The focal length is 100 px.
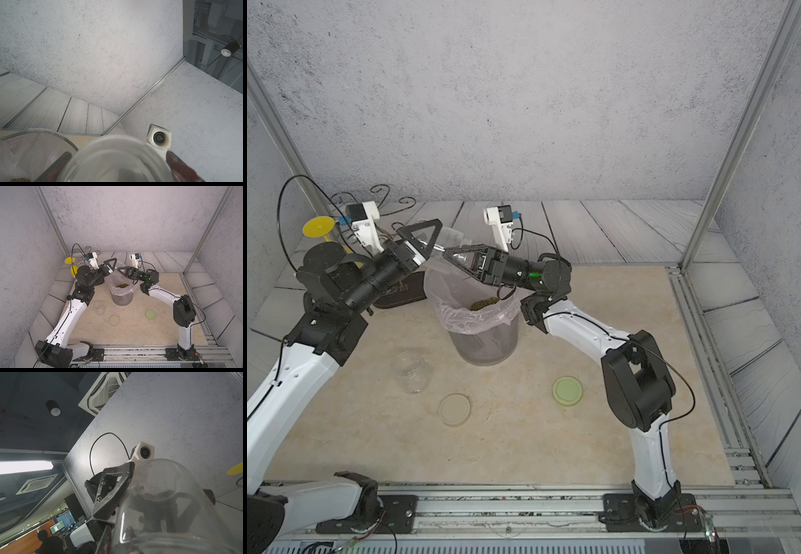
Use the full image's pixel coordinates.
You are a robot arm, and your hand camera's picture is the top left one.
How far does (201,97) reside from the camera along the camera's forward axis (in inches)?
27.25

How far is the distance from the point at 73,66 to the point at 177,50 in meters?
0.705

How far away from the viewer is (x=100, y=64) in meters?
0.510

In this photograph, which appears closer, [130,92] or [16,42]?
[16,42]

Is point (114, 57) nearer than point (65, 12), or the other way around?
point (65, 12)

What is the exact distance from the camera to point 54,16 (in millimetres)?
316

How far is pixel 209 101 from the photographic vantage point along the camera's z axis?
0.664m

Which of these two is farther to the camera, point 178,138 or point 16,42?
point 178,138

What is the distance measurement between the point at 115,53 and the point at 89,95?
26.9cm

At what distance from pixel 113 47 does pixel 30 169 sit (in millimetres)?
519

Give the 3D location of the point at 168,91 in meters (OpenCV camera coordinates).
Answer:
(0.364, 0.005, 0.809)

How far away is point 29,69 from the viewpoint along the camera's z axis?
0.362m

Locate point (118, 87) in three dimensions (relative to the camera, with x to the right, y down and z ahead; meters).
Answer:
(-0.017, -0.017, 0.690)

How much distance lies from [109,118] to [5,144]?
69.4 cm

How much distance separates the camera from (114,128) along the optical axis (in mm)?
913

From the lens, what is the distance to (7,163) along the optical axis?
8.27 inches

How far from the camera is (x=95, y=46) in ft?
1.447

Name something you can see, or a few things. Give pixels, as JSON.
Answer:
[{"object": "jar", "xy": [116, 159]}]
